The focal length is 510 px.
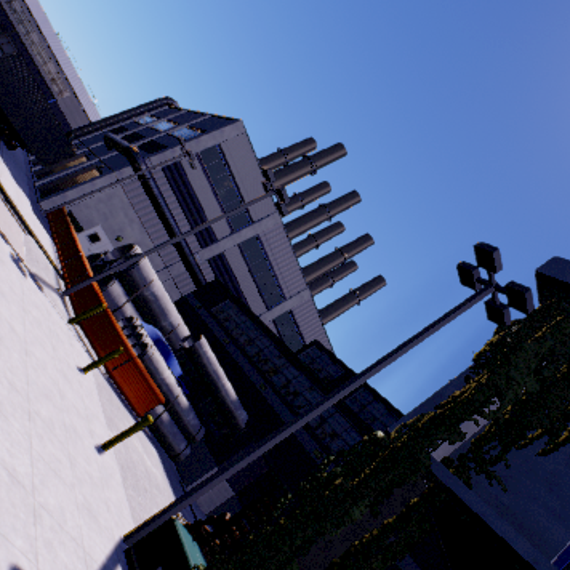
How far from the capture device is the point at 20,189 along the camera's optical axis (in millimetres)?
29466

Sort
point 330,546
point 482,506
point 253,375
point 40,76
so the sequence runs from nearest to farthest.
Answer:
point 482,506 → point 330,546 → point 253,375 → point 40,76

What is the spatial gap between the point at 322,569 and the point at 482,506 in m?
2.93

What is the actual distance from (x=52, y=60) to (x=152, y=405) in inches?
2716

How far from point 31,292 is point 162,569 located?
9.50 meters

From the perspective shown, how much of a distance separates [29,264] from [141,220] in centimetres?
2055

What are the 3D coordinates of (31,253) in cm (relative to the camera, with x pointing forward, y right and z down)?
(2179, -948, -127)

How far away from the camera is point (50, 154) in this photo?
39.9 meters

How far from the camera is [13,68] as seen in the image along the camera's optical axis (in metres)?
31.7

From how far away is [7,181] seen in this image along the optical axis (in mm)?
26063

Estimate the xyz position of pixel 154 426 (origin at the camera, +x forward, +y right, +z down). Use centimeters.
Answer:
(2419, -546, 619)

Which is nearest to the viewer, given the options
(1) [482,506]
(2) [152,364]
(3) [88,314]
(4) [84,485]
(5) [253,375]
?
(1) [482,506]

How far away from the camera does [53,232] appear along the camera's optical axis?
32357 mm

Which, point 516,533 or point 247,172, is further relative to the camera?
point 247,172

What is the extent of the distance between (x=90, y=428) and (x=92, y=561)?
5.15 meters

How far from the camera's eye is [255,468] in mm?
25353

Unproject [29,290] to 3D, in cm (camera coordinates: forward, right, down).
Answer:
(1590, -694, 11)

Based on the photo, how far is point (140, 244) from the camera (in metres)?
40.8

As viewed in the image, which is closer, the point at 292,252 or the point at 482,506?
the point at 482,506

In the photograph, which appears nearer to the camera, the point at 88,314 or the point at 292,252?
the point at 88,314

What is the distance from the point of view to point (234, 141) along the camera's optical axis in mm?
40974

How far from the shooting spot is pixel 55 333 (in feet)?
51.7

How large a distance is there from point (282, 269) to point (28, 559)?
4027cm
